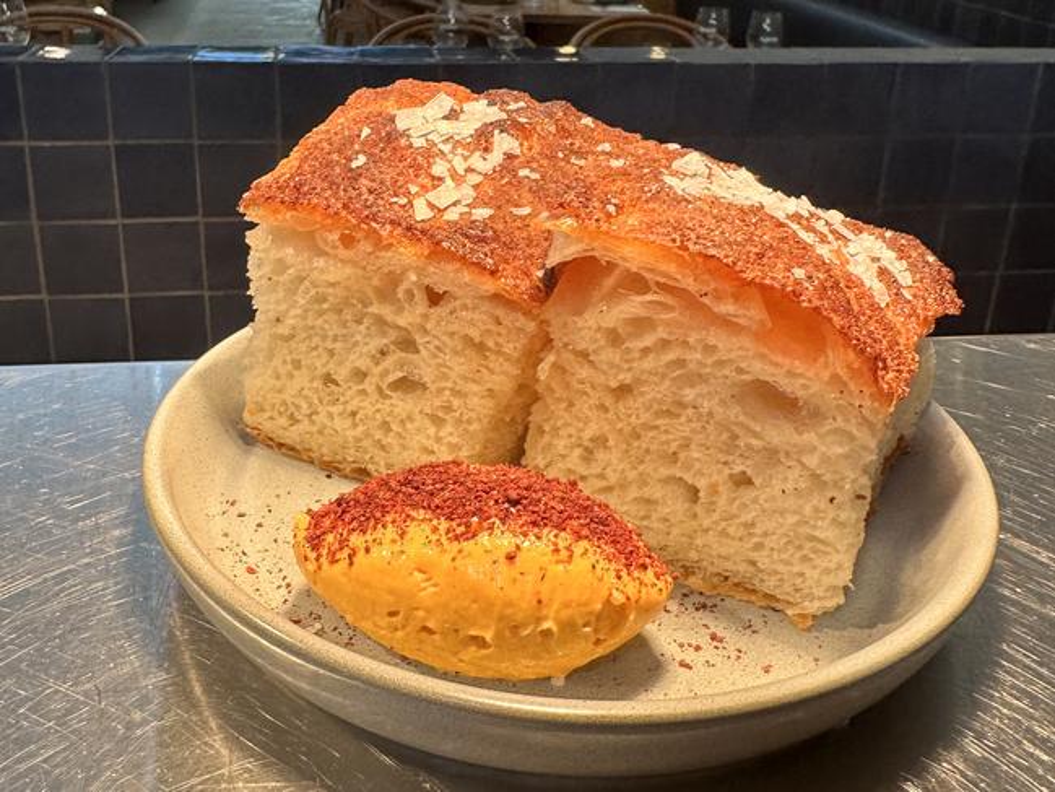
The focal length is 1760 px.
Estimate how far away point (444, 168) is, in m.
0.393
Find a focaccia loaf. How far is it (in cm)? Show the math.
Location: (628, 335)
Edges: (247, 213), (911, 428)
Size in pixels = √((911 - 247)² + (428 - 213)²) = 698 px
Actual size ≈ 14.7 cm
Depth = focal length × actual size / size in pixels = 1760 × 14.7 / 698 = 37.1 cm
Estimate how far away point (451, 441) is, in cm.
38.7
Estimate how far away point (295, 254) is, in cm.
39.0
